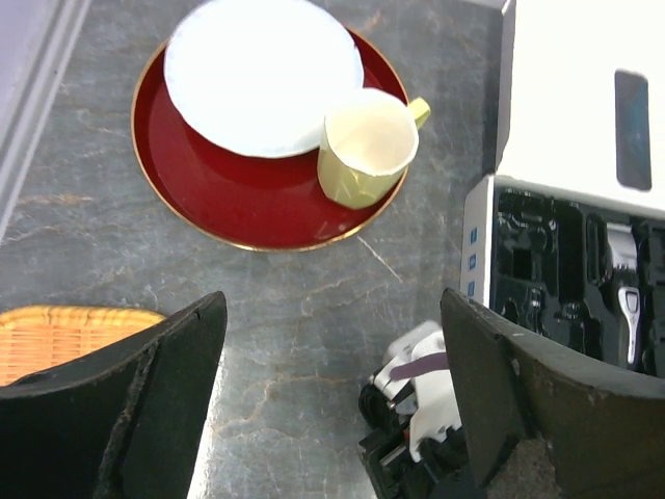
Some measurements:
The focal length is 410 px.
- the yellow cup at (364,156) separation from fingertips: 28 centimetres.
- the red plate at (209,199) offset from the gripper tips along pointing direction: 23 centimetres.
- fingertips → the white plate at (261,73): 38 centimetres.
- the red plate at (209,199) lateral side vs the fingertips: Left.
